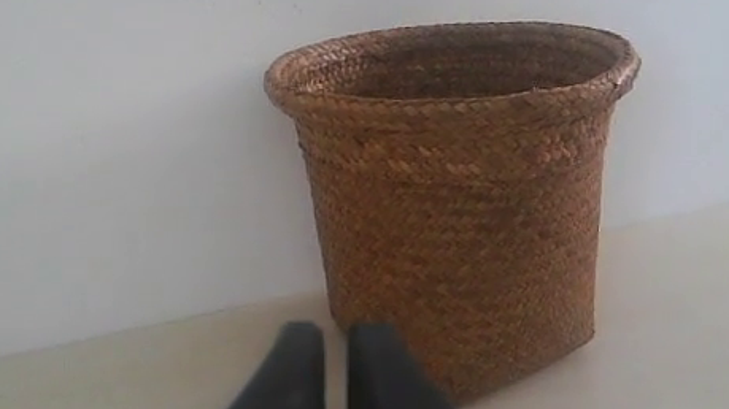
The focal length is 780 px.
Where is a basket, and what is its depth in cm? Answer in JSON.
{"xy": [453, 140], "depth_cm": 43.6}
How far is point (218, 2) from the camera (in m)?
0.57
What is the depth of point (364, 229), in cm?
49.8
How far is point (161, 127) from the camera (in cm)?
59.6
